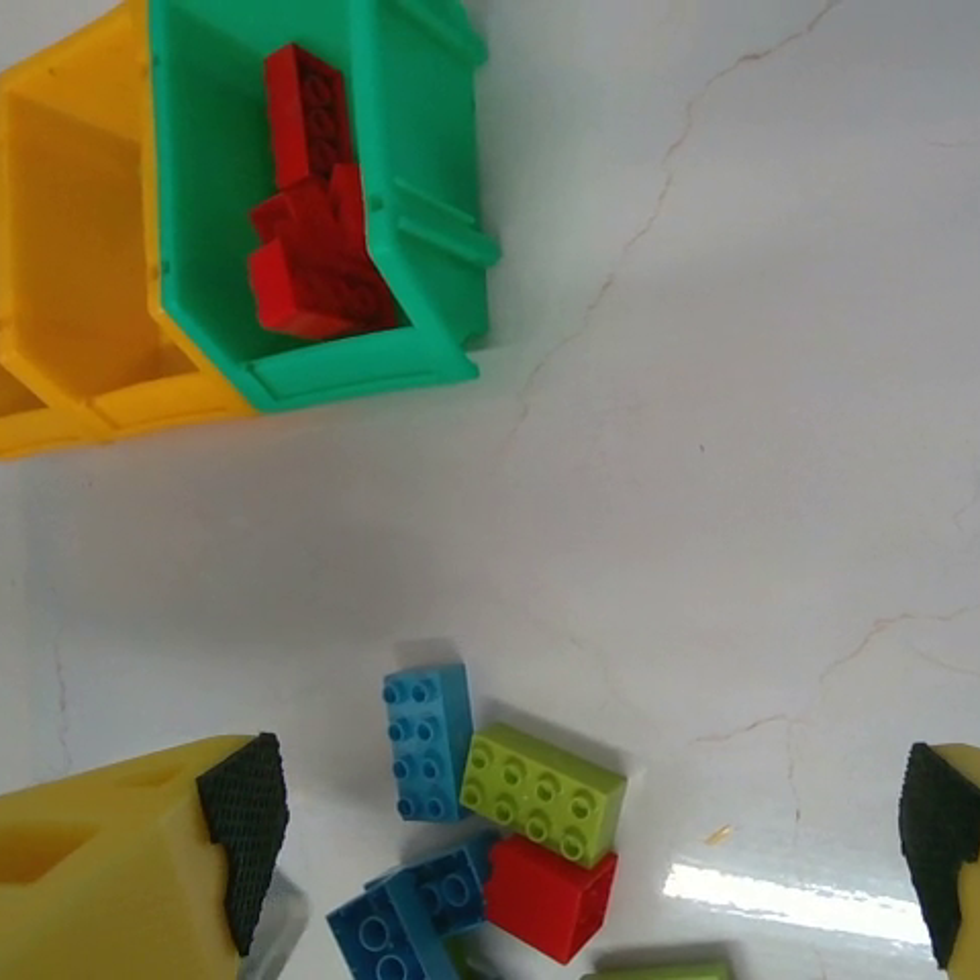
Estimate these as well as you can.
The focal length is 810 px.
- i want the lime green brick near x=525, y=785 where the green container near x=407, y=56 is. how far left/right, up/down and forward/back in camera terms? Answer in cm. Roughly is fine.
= left: 4, then up: 28, then back: 2
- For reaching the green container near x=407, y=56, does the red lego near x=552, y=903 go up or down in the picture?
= up
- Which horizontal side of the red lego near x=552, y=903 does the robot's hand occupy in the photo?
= right
